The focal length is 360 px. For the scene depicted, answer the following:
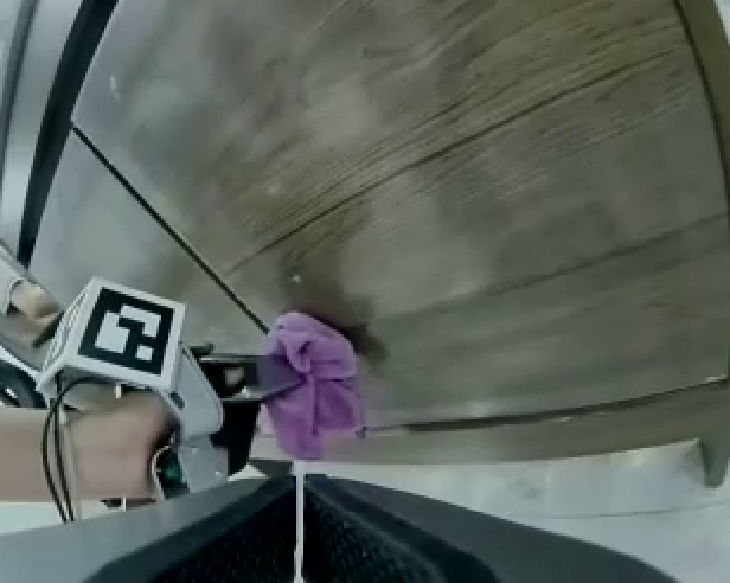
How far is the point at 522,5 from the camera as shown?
0.134 metres

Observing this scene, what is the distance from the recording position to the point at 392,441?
0.417 meters

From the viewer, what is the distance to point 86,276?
1.246 ft

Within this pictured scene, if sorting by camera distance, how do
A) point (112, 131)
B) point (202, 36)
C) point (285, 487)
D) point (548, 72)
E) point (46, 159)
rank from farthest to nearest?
point (46, 159)
point (112, 131)
point (202, 36)
point (548, 72)
point (285, 487)

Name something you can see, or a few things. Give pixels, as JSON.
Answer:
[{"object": "cabinet leg", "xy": [716, 463]}]

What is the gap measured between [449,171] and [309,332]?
0.545ft

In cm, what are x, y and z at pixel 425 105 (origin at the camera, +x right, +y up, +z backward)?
(3.3, 9.6, -17.7)

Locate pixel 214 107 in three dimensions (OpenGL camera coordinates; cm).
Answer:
(-9.3, 12.0, -20.2)

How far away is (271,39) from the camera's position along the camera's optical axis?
0.550 ft

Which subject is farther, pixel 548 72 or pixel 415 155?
pixel 415 155

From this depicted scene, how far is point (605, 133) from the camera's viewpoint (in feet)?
0.525

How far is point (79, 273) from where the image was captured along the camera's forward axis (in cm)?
38.3

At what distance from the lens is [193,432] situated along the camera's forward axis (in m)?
0.190

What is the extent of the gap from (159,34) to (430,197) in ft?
0.649

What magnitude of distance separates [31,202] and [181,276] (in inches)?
9.38

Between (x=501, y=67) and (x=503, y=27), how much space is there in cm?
1.9

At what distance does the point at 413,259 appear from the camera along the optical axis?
24.3cm

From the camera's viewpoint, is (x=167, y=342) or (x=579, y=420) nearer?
(x=167, y=342)
